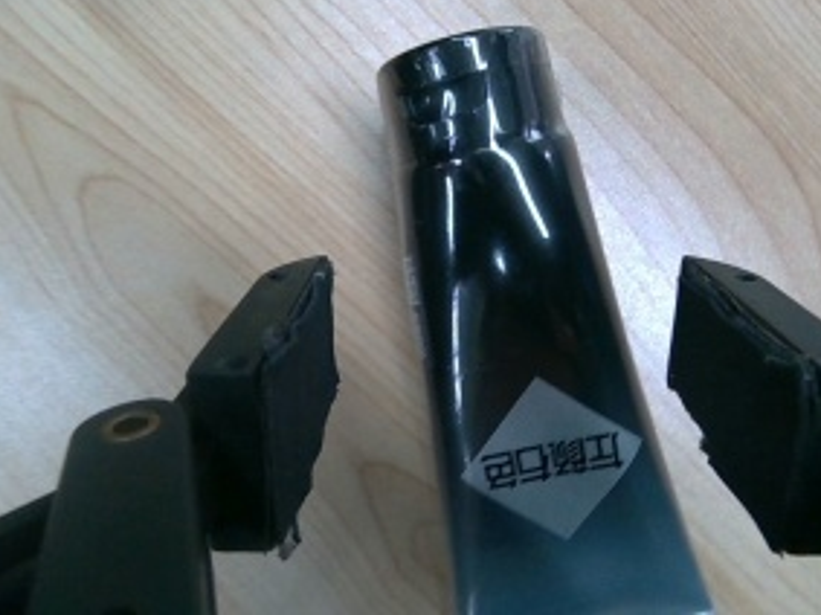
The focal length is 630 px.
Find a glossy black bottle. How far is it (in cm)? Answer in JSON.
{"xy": [567, 549], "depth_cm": 13.8}
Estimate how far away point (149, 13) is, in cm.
16.1
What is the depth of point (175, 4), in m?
0.161
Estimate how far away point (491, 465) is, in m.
0.136
